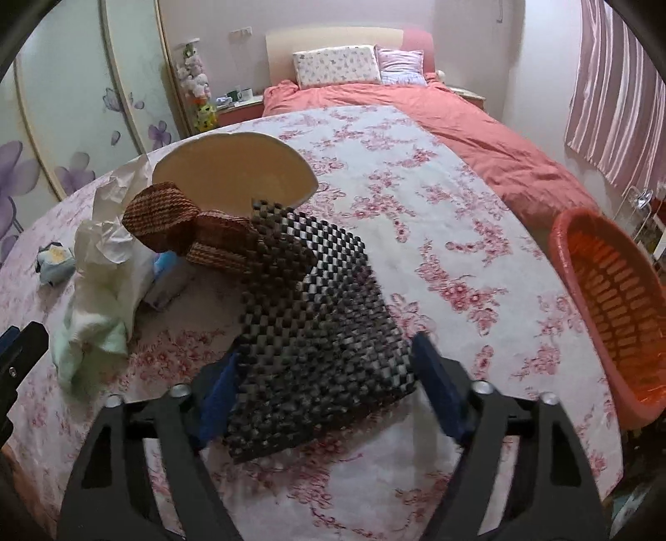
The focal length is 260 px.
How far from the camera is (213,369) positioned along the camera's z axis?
0.079 m

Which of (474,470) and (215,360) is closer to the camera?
(474,470)

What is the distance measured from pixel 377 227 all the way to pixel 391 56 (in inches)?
88.29

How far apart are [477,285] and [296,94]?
6.041ft

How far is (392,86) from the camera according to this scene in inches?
60.65

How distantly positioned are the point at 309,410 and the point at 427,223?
144mm

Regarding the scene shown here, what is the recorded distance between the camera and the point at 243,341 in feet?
0.308

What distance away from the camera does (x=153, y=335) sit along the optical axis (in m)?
0.125

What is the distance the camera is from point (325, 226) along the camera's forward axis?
0.132 meters

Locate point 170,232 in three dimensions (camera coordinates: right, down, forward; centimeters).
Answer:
(-7.2, -1.7, 9.6)

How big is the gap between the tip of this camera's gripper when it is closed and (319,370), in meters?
0.034

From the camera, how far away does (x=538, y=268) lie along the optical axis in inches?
5.53

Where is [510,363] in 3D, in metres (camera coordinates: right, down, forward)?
(0.092, 0.048, 0.104)

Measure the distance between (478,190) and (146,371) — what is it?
28.8cm

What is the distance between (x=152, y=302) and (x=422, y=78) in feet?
7.683

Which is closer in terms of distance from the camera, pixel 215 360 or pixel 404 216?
pixel 215 360

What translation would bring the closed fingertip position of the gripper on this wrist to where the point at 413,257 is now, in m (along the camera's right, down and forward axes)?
(0.049, -0.045, 0.023)

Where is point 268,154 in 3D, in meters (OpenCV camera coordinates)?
(-0.032, -0.058, 0.115)

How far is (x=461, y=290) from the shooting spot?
0.135 m

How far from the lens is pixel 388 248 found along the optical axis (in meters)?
0.159

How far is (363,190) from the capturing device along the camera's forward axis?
0.658 ft

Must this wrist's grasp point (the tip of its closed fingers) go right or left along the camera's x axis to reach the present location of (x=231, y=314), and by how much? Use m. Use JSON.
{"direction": "left", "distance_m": 0.057}

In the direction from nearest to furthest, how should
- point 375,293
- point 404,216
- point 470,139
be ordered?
point 375,293, point 404,216, point 470,139

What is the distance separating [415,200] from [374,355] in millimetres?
135

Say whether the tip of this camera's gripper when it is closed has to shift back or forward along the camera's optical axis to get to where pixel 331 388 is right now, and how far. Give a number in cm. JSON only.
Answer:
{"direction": "back", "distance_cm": 3.7}

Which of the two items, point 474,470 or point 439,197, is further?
point 439,197

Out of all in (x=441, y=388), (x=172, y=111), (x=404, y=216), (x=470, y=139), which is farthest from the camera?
(x=172, y=111)
